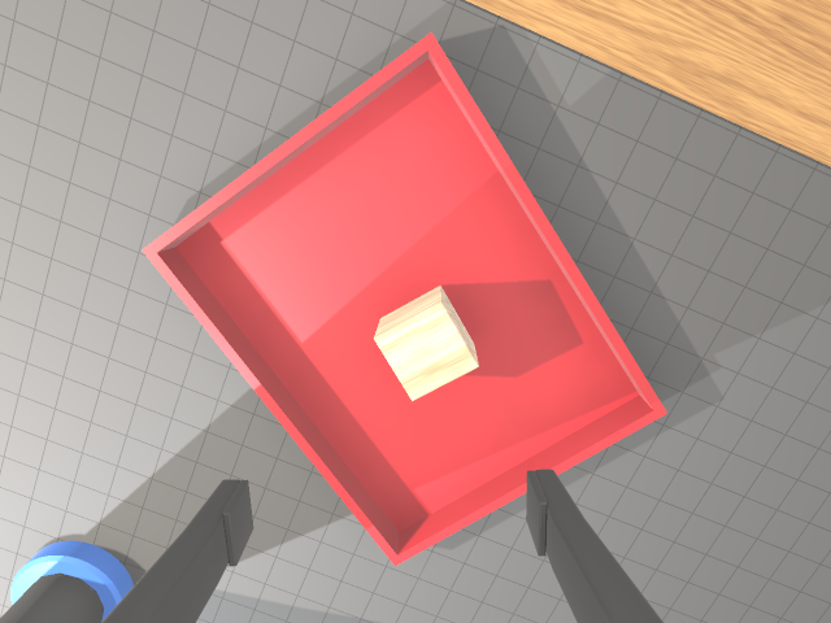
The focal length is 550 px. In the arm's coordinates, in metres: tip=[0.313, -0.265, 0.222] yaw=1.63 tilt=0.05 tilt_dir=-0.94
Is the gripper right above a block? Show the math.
Block: pixel (426, 343)
Going straight down, the gripper lands at: (412, 324)
Gap right in the picture ≈ 0.008 m
Gap up in the picture ≈ -0.012 m
Picture right, in the arm's axes = (cos(yaw), sin(yaw)) = (cos(1.63), sin(1.63)) = (-0.059, 0.998)
Picture up, in the arm's axes = (-sin(yaw), cos(yaw)) = (-0.998, -0.059)
Move = gap right × picture right + gap up × picture up = 0.008 × (-0.059, 0.998) + (-0.012) × (-0.998, -0.059) = (0.012, 0.009) m
New position = tip + move = (0.313, -0.265) + (0.012, 0.009) = (0.325, -0.256) m
Distance to move = √(0.012² + 0.009²) = 0.015 m
Lined up (within 0.02 m)? 0.015 < 0.02, so yes
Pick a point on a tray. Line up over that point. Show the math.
Tray: pixel (372, 252)
Going straight down, the gripper lands at: (412, 324)
Gap right in the picture ≈ -0.028 m
Gap up in the picture ≈ 0.038 m
Picture right, in the arm's axes = (cos(yaw), sin(yaw)) = (cos(1.63), sin(1.63)) = (-0.059, 0.998)
Picture up, in the arm's axes = (-sin(yaw), cos(yaw)) = (-0.998, -0.059)
Move = gap right × picture right + gap up × picture up = -0.028 × (-0.059, 0.998) + 0.038 × (-0.998, -0.059) = (-0.036, -0.030) m
New position = tip + move = (0.313, -0.265) + (-0.036, -0.030) = (0.277, -0.295) m
Distance to move = √((-0.036)² + (-0.030)²) = 0.047 m
Lined up before moving (within 0.02 m)? 0.047 ≥ 0.02, so no
